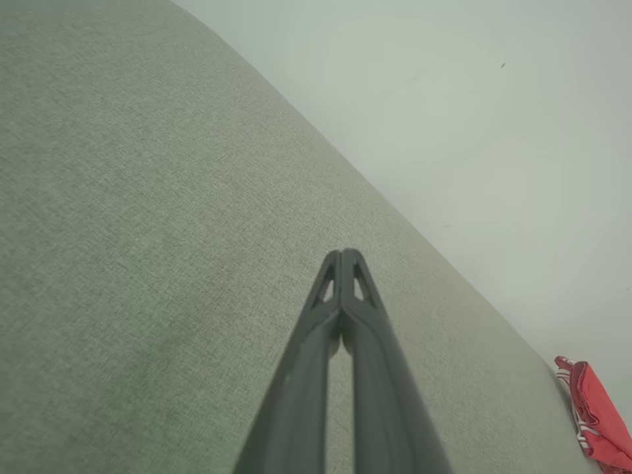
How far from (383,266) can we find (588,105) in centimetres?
49.5

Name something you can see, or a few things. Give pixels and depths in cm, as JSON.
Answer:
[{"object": "garment", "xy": [601, 421], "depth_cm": 45.1}]

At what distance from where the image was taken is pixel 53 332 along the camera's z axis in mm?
137

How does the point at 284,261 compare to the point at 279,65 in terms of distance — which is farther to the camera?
the point at 279,65

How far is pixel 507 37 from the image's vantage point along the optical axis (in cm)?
48.4

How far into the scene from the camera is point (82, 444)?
123 millimetres

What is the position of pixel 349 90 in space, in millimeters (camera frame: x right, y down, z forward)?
(61, -257, 570)

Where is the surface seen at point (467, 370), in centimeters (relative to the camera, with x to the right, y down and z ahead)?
(15.6, 13.8, 31.4)

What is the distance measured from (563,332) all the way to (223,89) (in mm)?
893

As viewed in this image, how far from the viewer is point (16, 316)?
132 mm

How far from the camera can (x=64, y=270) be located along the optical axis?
0.496 ft

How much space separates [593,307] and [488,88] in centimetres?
56.6

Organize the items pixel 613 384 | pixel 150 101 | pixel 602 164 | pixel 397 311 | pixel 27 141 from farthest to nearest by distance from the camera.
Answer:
pixel 613 384, pixel 602 164, pixel 397 311, pixel 150 101, pixel 27 141

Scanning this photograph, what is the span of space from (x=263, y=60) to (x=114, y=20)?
31.5cm

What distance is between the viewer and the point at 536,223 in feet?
2.02

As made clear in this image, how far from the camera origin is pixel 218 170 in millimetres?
249

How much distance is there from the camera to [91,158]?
0.626 feet

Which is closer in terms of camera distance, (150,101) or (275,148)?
(150,101)
